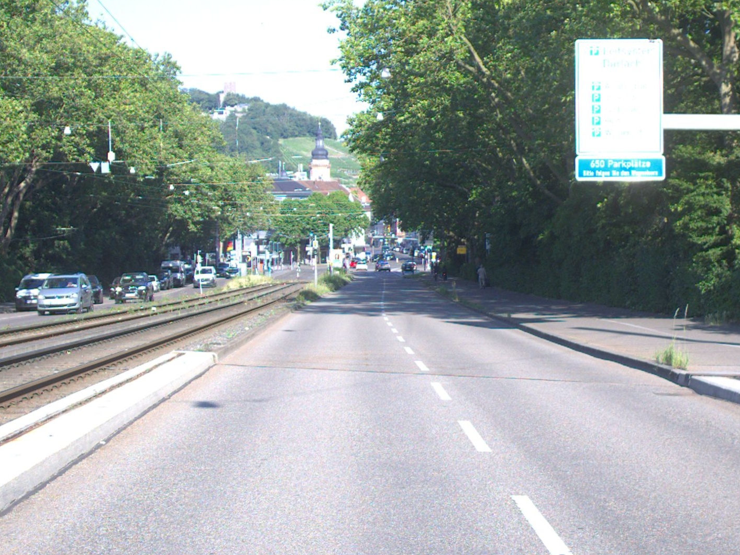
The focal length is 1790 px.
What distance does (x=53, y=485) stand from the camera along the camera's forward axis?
41.2 feet

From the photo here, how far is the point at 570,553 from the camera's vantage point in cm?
980

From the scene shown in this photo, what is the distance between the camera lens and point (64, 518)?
439 inches

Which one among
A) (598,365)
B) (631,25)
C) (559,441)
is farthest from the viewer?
(631,25)

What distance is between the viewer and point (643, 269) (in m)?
57.1

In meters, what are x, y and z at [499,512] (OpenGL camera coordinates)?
(0.84, -1.50, -11.58)

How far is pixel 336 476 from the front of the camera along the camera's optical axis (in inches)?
530

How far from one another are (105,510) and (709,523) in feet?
12.6

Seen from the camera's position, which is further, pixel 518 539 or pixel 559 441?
pixel 559 441

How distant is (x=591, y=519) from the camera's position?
443 inches

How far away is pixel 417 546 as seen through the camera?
10.1 meters

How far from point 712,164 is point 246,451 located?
92.7ft

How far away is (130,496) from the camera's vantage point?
1229 centimetres

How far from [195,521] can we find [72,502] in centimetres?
125

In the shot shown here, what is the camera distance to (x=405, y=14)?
65985mm

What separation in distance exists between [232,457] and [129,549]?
191 inches

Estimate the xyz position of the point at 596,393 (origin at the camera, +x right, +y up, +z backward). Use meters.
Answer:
(2.83, -1.45, -22.43)

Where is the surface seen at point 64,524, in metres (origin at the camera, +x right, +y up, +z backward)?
(-1.86, -1.50, -10.94)

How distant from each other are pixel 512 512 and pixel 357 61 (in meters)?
56.5

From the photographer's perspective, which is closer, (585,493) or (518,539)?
(518,539)

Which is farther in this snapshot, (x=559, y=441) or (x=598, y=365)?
(x=598, y=365)

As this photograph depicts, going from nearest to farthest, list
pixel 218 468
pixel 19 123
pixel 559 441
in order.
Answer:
pixel 218 468
pixel 559 441
pixel 19 123

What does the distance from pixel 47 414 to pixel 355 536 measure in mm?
7434
